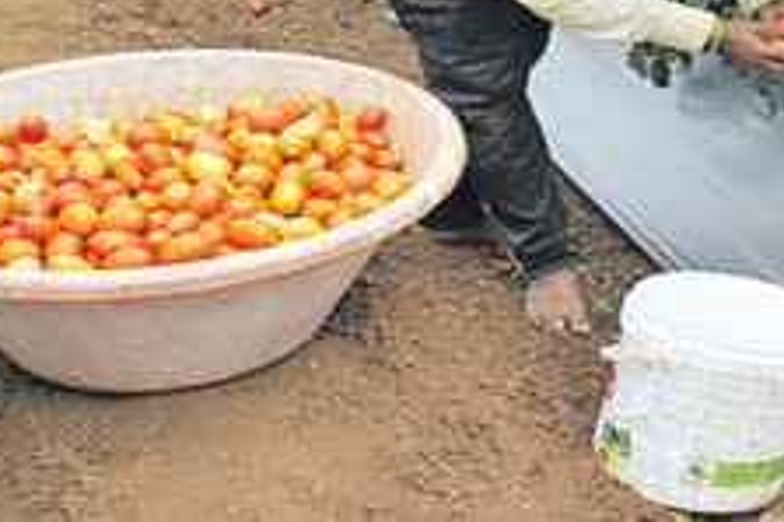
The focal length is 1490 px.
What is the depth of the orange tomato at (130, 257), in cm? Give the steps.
Edge pixels: (102, 259), (154, 256)
Real size ≈ 7.5 cm
Size in the image = √((154 - 102)² + (259 - 256)²) = 52 px
Distance from the camera = focal length × real size / size in the image = 1490 × 7.5 / 52 = 214.9 cm
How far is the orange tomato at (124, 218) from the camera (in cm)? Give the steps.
Edge pixels: (98, 219), (146, 219)
Real size ≈ 7.5 cm
Size in the image = 146 - 98 = 48 px
Distance from the camera = focal length × real size / size in the image = 1490 × 7.5 / 48 = 232.8 cm
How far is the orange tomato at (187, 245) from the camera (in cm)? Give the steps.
Edge pixels: (159, 251), (211, 244)
Real size ≈ 7.7 cm
Size in the image = √((211 - 159)² + (251 - 244)²) = 52 px
Distance from the camera = focal length × real size / size in the image = 1490 × 7.7 / 52 = 220.6 cm
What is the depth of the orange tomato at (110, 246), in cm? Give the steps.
Edge pixels: (89, 248), (137, 236)
Real size ≈ 7.4 cm
Size in the image = √((137 - 89)² + (248 - 236)²) = 49 px
Distance from the camera = focal length × real size / size in the image = 1490 × 7.4 / 49 = 225.0 cm
